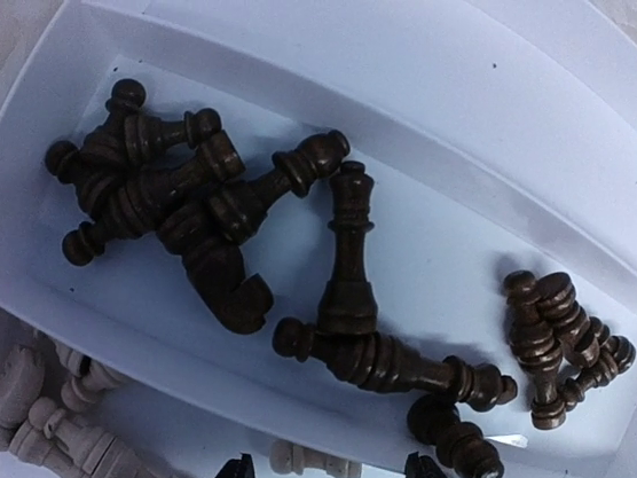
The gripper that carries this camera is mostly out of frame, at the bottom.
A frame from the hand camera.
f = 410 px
fingertips → the white divided tray @ (454, 218): 0.087 m
